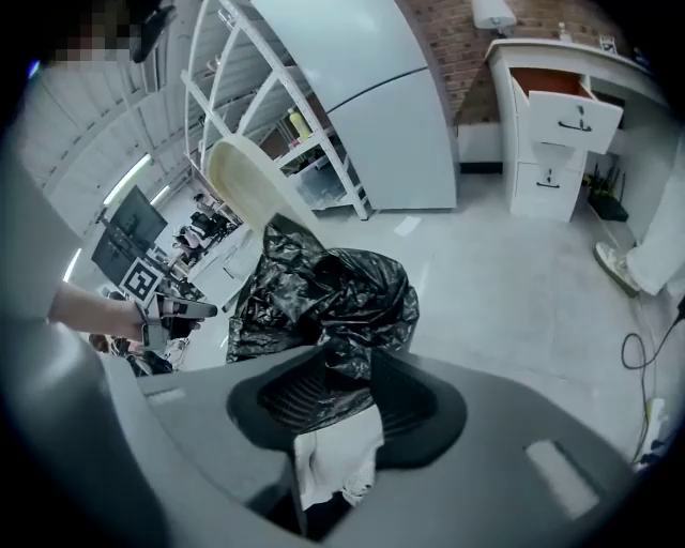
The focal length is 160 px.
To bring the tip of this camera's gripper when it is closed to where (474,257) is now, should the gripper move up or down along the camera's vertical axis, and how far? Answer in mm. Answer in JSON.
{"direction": "up", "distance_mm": 104}

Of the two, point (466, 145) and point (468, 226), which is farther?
point (466, 145)

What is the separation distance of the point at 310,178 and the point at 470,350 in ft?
3.781

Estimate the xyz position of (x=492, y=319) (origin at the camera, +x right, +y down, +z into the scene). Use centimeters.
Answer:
(48.1, 16.2, 40.6)

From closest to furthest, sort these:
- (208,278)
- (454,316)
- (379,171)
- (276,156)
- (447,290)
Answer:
(454,316) → (447,290) → (379,171) → (208,278) → (276,156)

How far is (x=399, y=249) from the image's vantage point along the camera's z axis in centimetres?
79.0

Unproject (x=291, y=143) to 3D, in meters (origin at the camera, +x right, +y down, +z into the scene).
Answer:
(-0.415, -0.978, 1.036)

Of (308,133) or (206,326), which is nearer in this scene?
(308,133)

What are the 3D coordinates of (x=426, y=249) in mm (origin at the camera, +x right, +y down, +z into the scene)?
(383, -94, 711)

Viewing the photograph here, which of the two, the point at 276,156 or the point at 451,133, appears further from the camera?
the point at 276,156

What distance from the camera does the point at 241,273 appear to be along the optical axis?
132.2 cm

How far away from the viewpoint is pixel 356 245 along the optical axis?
0.982 m

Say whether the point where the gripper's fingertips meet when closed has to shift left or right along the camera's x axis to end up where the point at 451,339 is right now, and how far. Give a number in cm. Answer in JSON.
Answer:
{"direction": "right", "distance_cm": 34.9}

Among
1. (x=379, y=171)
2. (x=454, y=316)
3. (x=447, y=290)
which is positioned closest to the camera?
(x=454, y=316)

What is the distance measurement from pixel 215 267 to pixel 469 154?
2138 millimetres

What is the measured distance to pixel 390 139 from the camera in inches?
24.27

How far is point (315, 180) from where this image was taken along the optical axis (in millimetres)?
957

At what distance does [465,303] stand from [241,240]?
1.586 m

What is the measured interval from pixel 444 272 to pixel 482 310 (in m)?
0.211

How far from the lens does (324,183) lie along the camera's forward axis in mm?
1018

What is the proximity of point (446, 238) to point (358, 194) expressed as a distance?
65.7 centimetres

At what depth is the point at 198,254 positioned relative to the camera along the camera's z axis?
3475mm

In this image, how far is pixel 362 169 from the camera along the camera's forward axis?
32.82 inches

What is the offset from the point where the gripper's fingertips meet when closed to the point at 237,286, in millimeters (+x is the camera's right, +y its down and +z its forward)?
(-970, 97, 1194)

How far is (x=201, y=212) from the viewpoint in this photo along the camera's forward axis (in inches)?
143.94

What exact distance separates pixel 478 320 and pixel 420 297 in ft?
0.750

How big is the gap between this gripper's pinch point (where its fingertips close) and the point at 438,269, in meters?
0.652
